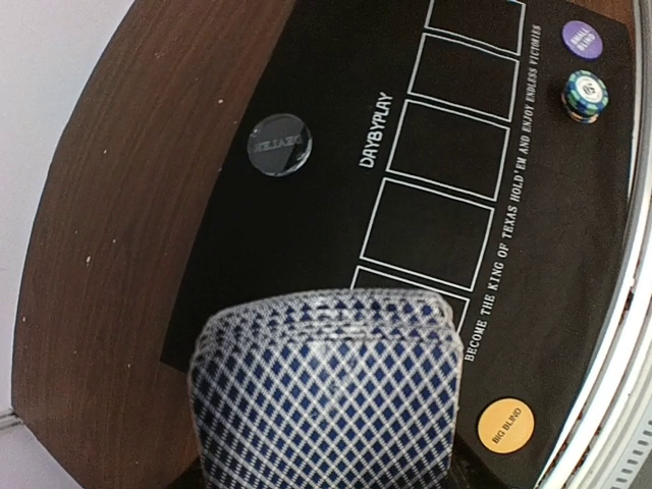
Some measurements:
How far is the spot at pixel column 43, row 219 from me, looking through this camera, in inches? 15.0
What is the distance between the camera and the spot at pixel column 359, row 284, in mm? 280
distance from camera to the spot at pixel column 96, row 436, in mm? 337
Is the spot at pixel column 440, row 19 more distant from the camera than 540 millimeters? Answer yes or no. no
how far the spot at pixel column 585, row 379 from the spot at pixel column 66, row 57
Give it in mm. 749
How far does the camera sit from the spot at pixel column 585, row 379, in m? 0.235
